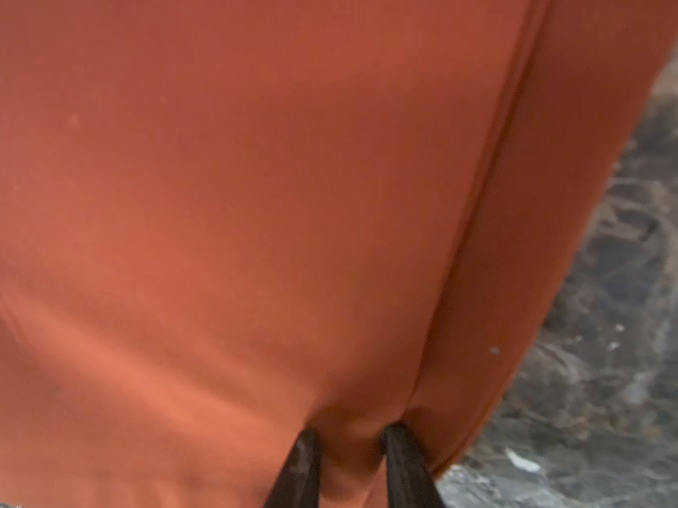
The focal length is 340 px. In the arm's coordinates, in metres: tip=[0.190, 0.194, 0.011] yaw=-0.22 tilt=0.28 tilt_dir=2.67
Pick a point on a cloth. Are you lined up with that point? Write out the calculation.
Cloth: at (251, 174)
Where the gripper would land: (354, 447)
Offset right in the image ≈ -0.023 m
Offset up in the image ≈ 0.070 m
Image right, in the arm's axes = (cos(yaw), sin(yaw)) = (cos(-0.22), sin(-0.22)) = (0.976, -0.218)
Image up, in the arm's axes = (-sin(yaw), cos(yaw)) = (0.218, 0.976)
Move = offset right × image right + offset up × image up = -0.023 × (0.976, -0.218) + 0.070 × (0.218, 0.976) = (-0.007, 0.073) m
Target = tip + move = (0.190, 0.194) + (-0.007, 0.073) = (0.183, 0.267) m
Distance to move = √((-0.007)² + 0.073²) = 0.073 m
Lined up (within 0.02 m)? 0.073 ≥ 0.02, so no
